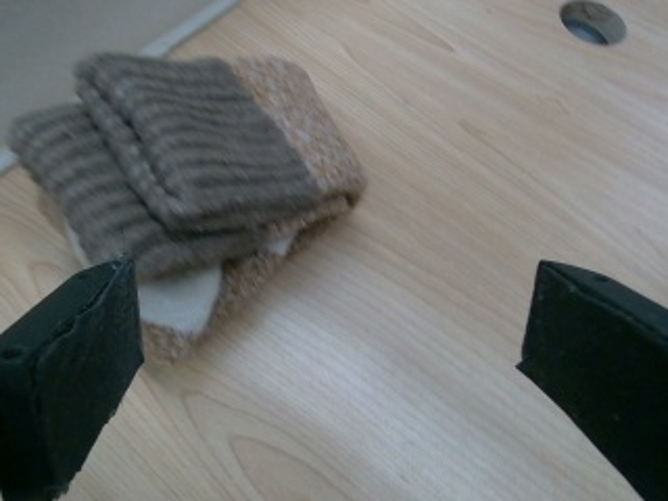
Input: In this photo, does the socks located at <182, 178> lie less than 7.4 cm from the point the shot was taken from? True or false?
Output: false
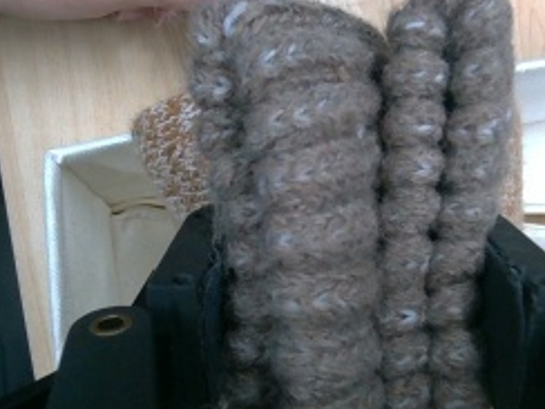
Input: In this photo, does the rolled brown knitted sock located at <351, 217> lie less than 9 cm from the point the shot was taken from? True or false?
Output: true
